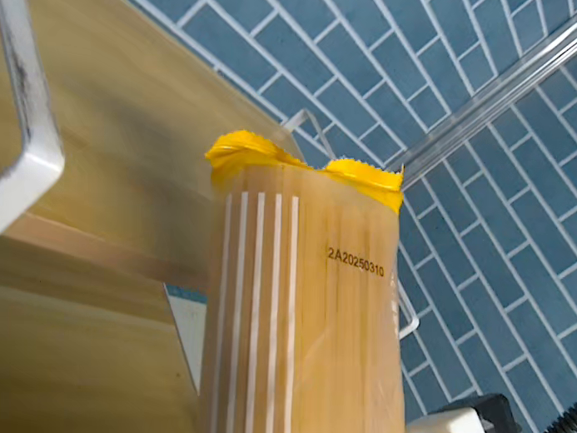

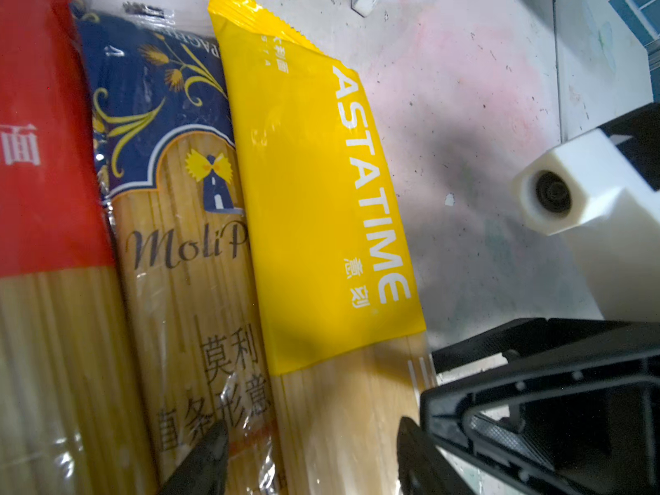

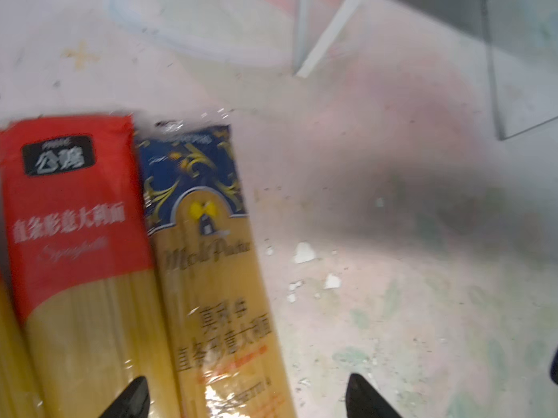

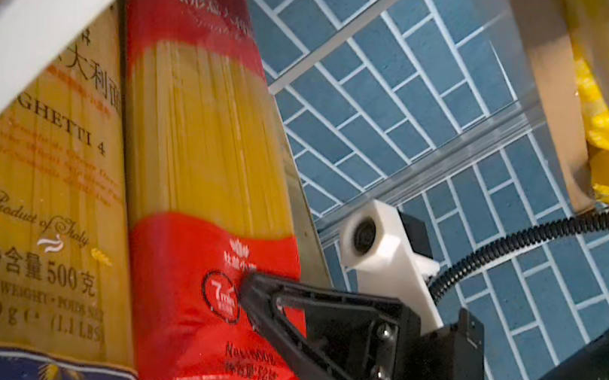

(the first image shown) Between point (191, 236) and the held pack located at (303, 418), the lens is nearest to the held pack located at (303, 418).
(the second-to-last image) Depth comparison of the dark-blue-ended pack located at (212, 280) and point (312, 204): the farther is point (312, 204).
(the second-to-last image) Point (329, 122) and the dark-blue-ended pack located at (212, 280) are 7.5 inches apart.
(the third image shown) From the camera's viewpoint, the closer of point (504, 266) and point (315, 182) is point (315, 182).
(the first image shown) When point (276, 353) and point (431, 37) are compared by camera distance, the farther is point (431, 37).
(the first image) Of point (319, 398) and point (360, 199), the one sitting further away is point (360, 199).
